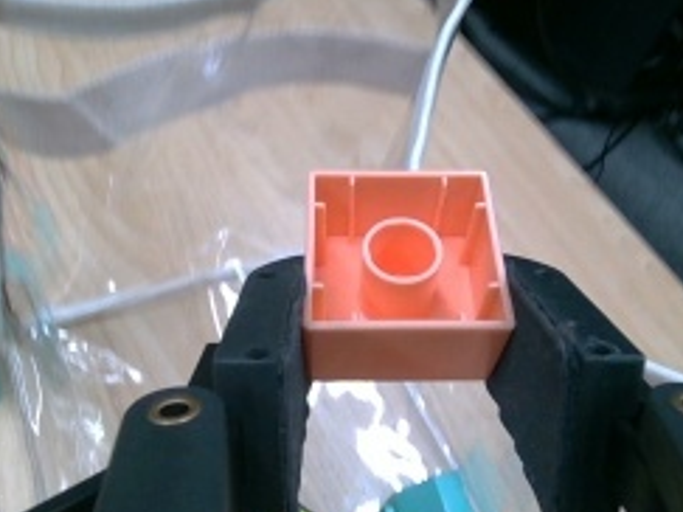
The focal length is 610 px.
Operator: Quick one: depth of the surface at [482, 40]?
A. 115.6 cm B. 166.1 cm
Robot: B
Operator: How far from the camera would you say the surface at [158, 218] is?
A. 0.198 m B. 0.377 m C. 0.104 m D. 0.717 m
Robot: B
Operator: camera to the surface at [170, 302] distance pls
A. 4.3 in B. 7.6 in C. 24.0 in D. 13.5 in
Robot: D
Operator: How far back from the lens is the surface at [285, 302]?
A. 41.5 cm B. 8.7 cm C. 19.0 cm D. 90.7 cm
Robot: B
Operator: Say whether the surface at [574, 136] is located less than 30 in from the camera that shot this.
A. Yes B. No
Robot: B
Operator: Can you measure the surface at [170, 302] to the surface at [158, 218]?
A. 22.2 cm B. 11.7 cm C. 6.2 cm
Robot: C
